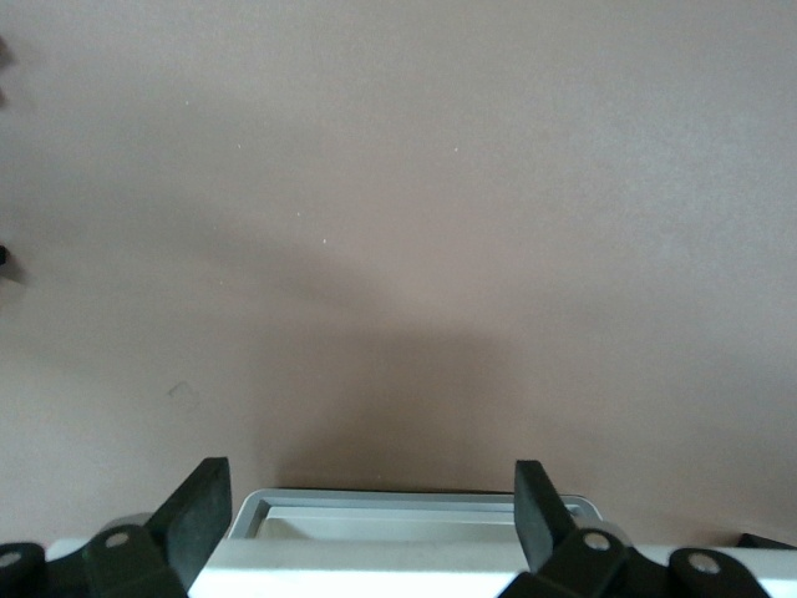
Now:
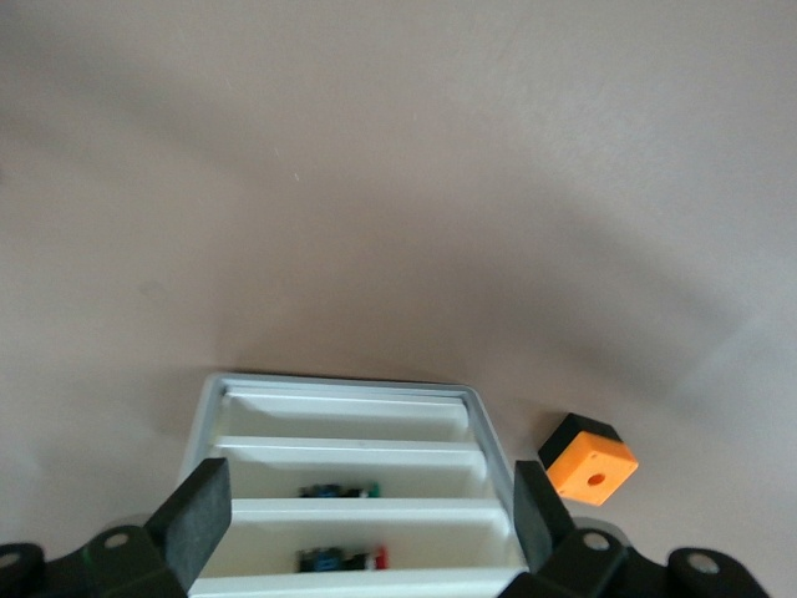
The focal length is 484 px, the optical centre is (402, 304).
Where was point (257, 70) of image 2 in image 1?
[266, 123]
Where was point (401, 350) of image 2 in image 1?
[481, 451]
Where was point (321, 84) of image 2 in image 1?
[339, 126]
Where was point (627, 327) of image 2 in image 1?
out of view
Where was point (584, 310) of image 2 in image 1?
[737, 379]
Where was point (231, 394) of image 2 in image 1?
[271, 516]
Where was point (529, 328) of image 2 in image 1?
[657, 410]
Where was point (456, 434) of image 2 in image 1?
hidden
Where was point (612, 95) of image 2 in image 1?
[719, 75]
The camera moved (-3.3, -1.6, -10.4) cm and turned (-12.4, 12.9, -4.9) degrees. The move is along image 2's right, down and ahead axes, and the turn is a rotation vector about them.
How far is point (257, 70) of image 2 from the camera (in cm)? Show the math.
Same point in image 1: (266, 123)
Lens distortion: small
Corrected for the turn = (266, 123) rotated by (12.4, -12.9, 4.9) degrees = (137, -56)
Shift in y = -56 - 70 = -126 px
Pixels from centre = -56 - 304 = -360 px
Depth = (focal length × move down - pixels from centre × move ahead) / shift = (484 × (-1.6) - (-360) × (-10.4)) / (-126) = (-774.4 - 3744) / (-126) = -4518.4 / (-126) = 35.9 cm
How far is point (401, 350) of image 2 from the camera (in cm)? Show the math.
Same point in image 1: (481, 451)
Lens distortion: small
Corrected for the turn = (481, 451) rotated by (12.4, -12.9, 4.9) degrees = (362, 342)
Shift in x = 362 - 401 = -39 px
Pixels from centre = 362 - 402 = -40 px
Depth = (focal length × move right - pixels from centre × move ahead) / shift = (484 × (-3.3) - (-40) × (-10.4)) / (-39) = (-1597.2 - 416) / (-39) = -2013.2 / (-39) = 51.6 cm
